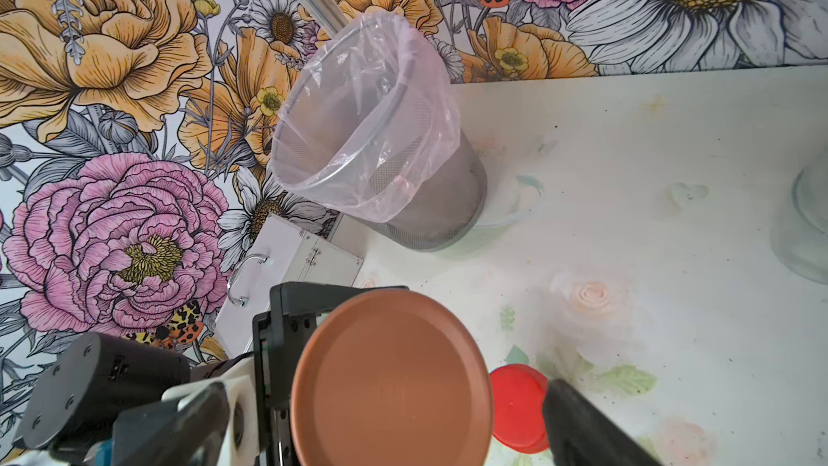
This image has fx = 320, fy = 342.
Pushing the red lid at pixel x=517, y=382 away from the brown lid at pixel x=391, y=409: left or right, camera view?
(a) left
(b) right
b

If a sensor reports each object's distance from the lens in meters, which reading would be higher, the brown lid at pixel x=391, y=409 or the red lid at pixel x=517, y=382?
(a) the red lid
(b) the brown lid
a

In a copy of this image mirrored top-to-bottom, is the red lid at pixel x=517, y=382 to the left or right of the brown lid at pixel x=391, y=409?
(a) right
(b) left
a

